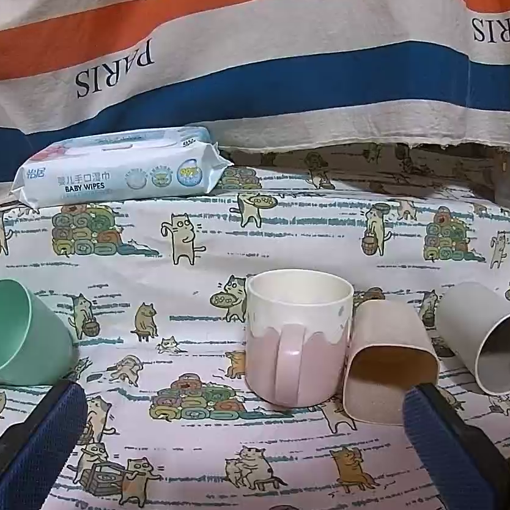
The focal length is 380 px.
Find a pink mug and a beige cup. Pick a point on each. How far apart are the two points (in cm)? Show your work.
Pink mug: pixel (299, 311), depth ≈ 25.2 cm
Beige cup: pixel (388, 323), depth ≈ 27.7 cm
Difference across the image ≈ 7.6 cm
Depth difference = 27.7 - 25.2 = 2.5 cm
Total distance = sqrt(difference across the image^2 + depth difference^2) = sqrt(7.6^2 + 2.5^2) = 8.0 cm
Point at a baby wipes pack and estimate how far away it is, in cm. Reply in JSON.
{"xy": [153, 162], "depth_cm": 32.5}
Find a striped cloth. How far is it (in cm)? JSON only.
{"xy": [14, 10], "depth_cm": 27.2}
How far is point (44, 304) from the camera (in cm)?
32.1
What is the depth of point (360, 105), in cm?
36.4
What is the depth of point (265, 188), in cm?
42.2
